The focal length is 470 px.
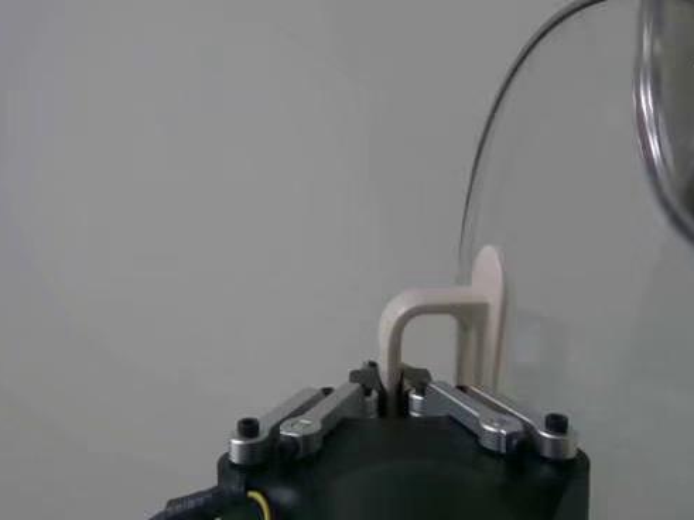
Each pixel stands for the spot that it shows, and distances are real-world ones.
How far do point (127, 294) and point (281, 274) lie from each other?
23.6 centimetres

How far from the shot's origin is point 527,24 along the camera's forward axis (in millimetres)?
489

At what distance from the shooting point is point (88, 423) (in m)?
0.713

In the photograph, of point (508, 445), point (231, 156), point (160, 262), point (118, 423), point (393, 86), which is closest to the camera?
point (508, 445)

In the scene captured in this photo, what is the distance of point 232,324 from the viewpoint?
0.632 metres

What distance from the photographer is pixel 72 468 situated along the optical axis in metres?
0.732

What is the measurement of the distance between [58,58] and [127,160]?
0.531 feet

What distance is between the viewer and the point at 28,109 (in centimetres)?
64.6

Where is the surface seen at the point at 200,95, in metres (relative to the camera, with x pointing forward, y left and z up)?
(0.582, 0.182, 0.204)

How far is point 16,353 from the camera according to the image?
0.724m

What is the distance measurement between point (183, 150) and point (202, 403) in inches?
13.81

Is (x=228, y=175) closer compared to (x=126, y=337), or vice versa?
(x=228, y=175)

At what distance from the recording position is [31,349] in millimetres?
716

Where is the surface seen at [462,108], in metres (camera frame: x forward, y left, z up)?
(0.515, -0.130, 0.170)

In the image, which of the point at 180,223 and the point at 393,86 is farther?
the point at 180,223

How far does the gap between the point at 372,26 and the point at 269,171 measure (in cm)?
20.6

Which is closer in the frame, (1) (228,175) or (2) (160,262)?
(1) (228,175)

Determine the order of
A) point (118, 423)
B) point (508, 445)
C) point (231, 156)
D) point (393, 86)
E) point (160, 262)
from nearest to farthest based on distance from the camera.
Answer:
point (508, 445)
point (393, 86)
point (231, 156)
point (160, 262)
point (118, 423)

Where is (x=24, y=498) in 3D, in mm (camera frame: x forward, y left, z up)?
(761, 523, -386)

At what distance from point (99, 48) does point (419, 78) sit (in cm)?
41.6

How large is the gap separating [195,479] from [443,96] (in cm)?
63.0

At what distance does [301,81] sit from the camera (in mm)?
550

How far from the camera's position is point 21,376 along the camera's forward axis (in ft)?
2.389
